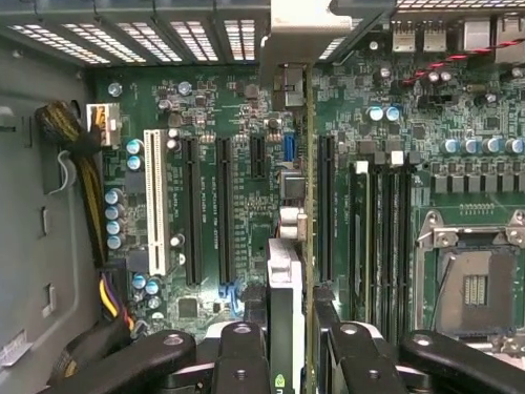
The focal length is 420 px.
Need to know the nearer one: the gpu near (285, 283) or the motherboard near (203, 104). The gpu
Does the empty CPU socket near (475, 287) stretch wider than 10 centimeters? No
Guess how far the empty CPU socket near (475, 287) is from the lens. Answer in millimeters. Roughly 261 millimeters
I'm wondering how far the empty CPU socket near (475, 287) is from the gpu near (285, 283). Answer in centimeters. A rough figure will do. Roughly 18 centimeters
